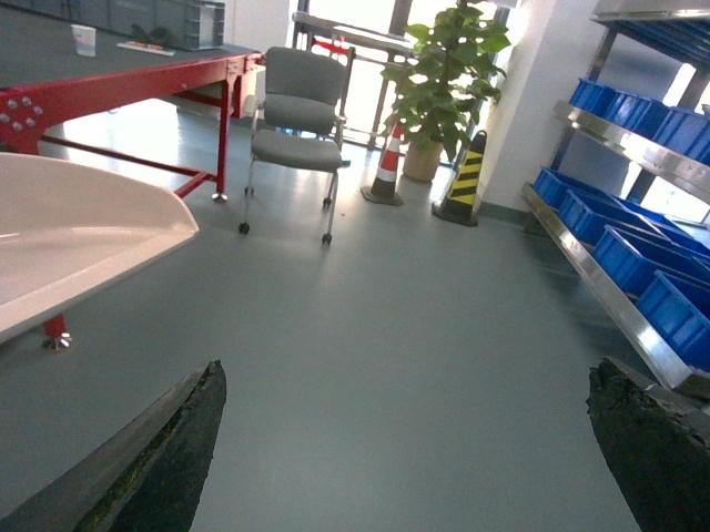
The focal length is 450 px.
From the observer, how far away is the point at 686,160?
173.5 cm

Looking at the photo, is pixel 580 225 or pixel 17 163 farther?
pixel 580 225

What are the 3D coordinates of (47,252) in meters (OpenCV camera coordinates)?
(-0.212, -0.017, 0.295)

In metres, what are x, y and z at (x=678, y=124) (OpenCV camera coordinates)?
(1.335, -0.648, 1.876)

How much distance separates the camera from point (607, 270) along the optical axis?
2.082 m

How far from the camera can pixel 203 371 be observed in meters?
0.092

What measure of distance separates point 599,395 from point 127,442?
0.302ft

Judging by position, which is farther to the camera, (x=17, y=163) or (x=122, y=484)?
(x=17, y=163)

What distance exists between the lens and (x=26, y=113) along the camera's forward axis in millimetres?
1084

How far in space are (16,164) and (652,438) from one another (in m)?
0.382

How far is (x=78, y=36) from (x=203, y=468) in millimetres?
1942

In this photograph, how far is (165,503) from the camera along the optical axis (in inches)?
3.00

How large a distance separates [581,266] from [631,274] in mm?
392

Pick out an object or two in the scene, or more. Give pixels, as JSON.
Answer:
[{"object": "potted plant", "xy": [442, 78]}, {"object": "warning cone", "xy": [465, 176]}]

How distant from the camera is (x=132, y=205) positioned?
31.9 cm

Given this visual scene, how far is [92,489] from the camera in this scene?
64mm

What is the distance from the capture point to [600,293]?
6.765 feet

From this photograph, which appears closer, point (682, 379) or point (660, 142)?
point (682, 379)
